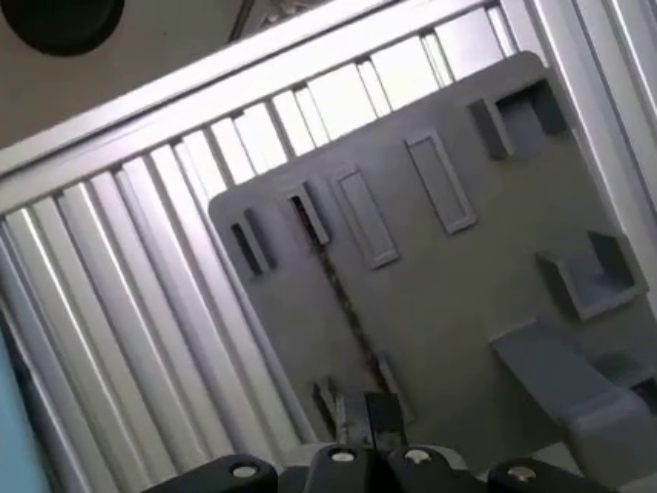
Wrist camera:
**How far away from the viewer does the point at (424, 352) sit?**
0.357 m

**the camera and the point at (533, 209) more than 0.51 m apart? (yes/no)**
no

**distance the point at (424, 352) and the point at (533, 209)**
0.103 m

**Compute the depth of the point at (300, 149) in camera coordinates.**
0.351 m

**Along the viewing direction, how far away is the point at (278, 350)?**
0.358 m

